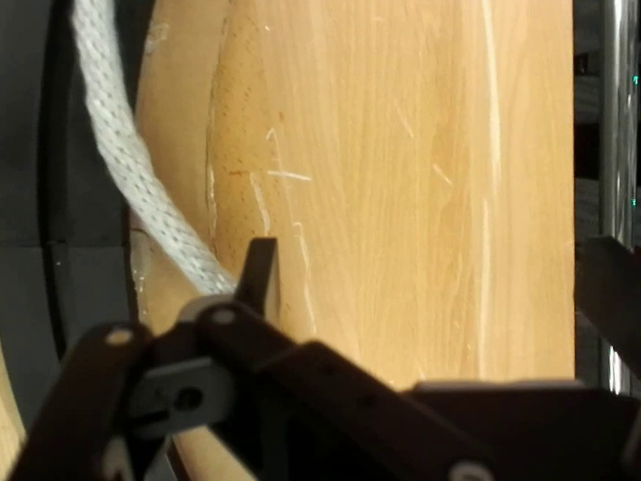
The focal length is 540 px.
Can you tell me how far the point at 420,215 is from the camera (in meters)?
0.367

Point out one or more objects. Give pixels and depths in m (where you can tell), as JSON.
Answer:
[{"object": "board", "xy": [15, 155], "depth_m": 0.265}, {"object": "rope", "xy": [116, 128]}]

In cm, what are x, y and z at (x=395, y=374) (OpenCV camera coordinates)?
(5.4, 9.6, 38.8)

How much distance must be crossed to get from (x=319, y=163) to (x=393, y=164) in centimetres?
4.9

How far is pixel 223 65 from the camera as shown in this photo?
1.111 ft

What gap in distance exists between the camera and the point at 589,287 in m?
0.154

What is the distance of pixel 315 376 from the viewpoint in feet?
0.289

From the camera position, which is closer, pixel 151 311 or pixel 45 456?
pixel 45 456

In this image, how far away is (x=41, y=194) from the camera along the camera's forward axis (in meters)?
0.272

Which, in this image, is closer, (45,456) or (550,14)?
(45,456)

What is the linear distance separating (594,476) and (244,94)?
308 millimetres

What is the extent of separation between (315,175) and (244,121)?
0.056 meters

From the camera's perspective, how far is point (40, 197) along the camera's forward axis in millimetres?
272

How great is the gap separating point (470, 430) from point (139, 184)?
22.1 cm

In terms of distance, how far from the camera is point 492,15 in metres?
0.346

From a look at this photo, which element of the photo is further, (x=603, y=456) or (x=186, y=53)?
(x=186, y=53)

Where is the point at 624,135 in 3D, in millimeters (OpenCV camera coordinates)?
(219, -76, 386)

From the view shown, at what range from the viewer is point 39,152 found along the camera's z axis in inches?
10.45
